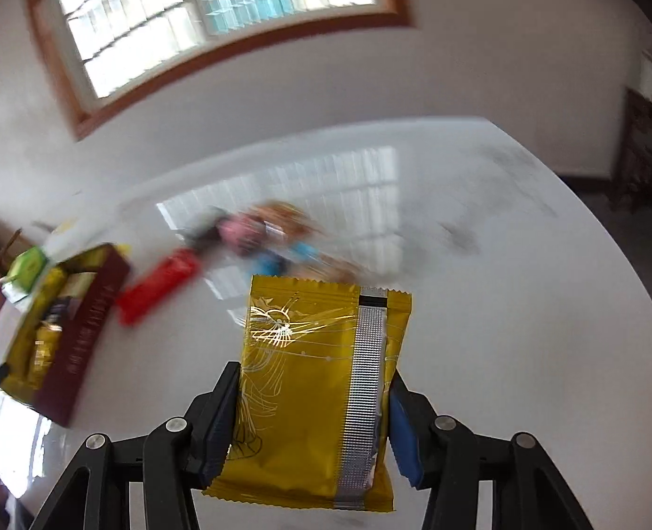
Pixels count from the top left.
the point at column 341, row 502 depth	3 in
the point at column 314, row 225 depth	12 in
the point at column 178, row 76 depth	34 in
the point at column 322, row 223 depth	12 in
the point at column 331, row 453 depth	3 in
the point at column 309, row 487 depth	3 in
